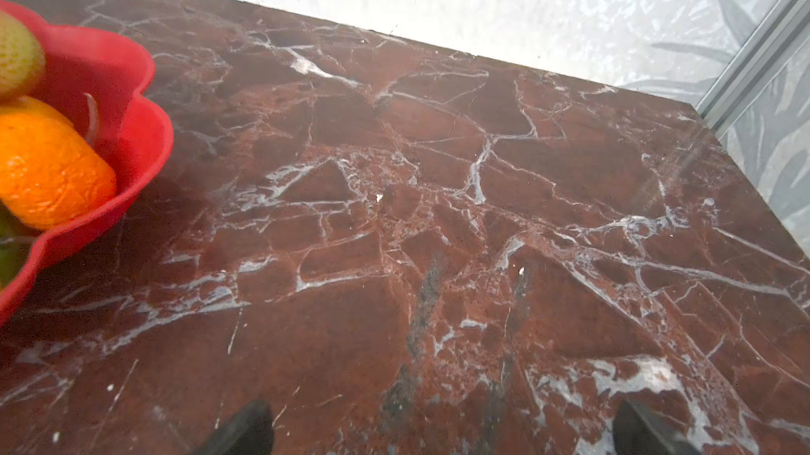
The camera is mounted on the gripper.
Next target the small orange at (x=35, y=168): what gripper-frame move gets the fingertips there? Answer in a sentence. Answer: The small orange at (x=35, y=168) is 6 inches to the left, 2 inches up and 3 inches forward.
